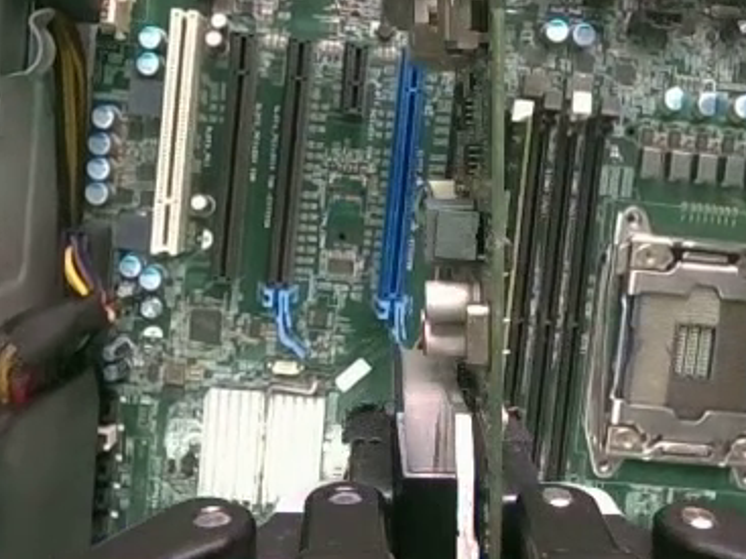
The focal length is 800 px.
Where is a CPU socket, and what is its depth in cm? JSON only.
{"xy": [696, 316], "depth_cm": 29.7}
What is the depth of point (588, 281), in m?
0.298
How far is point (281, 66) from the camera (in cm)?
29.1
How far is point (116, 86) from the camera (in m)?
0.289
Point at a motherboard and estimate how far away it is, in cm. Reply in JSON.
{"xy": [712, 112], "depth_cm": 28.9}
